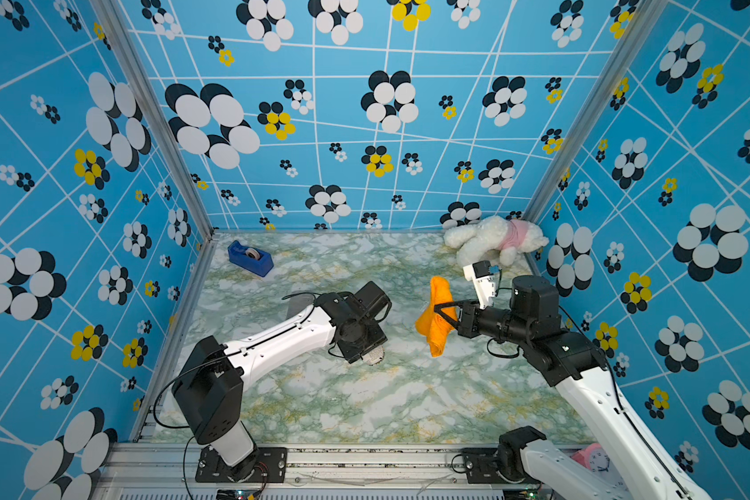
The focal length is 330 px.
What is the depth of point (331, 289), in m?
1.062
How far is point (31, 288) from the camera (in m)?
0.576
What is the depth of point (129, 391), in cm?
83.7
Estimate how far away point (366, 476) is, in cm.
74.4
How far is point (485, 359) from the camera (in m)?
0.914
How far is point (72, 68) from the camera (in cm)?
66.3
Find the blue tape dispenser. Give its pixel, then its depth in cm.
(260, 263), 107.2 cm
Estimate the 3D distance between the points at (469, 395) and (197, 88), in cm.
108.1
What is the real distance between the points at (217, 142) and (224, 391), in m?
0.811
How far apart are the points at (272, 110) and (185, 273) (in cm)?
61.3
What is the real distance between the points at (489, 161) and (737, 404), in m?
0.774
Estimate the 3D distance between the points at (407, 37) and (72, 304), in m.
0.948
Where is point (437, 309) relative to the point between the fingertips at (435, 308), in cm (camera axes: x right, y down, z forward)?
0.2, 0.1, -1.2
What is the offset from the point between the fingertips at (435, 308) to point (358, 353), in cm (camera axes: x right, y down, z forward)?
-16.6, 10.0, 1.0
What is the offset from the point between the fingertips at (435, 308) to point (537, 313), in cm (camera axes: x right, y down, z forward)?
11.5, -1.9, -17.8
